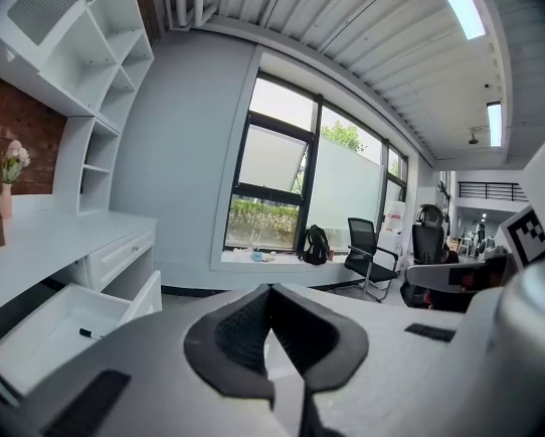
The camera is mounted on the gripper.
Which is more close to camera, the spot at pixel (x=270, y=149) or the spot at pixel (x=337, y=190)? The spot at pixel (x=270, y=149)
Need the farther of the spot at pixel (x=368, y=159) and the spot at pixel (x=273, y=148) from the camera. The spot at pixel (x=368, y=159)
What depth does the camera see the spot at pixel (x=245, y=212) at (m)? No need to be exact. About 1.6 metres
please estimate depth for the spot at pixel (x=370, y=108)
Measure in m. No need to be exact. About 1.8 metres
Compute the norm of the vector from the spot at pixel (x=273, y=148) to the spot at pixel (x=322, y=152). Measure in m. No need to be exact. About 0.7 metres
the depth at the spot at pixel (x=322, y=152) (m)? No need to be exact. About 1.9 metres
